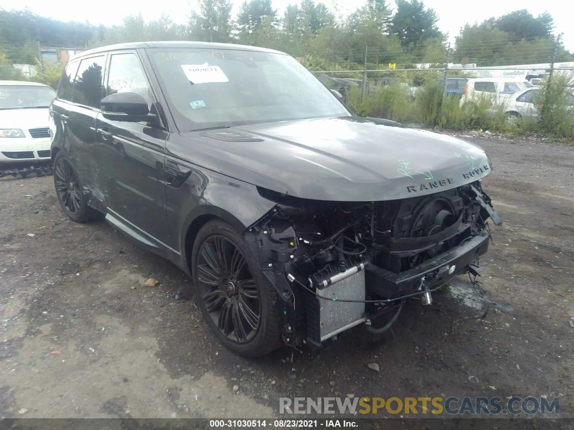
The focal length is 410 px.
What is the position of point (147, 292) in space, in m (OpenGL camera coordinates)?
(-1.18, -0.65, -3.45)

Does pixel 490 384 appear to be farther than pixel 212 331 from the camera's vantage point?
No

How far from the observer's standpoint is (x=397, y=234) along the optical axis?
2307 millimetres

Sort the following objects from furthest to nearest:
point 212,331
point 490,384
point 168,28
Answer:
point 168,28 > point 212,331 > point 490,384

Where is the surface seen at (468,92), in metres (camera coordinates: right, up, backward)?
(5.35, 3.63, -12.01)

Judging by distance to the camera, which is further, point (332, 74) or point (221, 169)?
point (332, 74)

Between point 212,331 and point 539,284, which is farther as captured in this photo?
point 539,284

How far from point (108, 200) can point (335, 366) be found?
101 inches

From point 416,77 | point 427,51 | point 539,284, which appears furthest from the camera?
point 427,51

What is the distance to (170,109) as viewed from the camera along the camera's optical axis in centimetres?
286

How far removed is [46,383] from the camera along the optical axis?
2.42 m

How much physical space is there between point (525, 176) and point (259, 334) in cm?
616

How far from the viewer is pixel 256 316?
2.40 meters

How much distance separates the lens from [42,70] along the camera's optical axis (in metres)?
20.5

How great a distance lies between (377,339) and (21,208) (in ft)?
17.1

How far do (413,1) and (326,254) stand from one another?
194 feet

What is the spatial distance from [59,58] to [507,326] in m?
28.0

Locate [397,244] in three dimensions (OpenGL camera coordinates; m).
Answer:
(0.62, -0.17, -2.29)

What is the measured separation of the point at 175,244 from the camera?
294 centimetres

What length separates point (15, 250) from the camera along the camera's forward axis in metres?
4.29

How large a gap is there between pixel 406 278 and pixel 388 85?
12062 mm

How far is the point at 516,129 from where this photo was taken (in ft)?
35.4

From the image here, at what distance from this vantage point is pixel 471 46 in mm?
21672
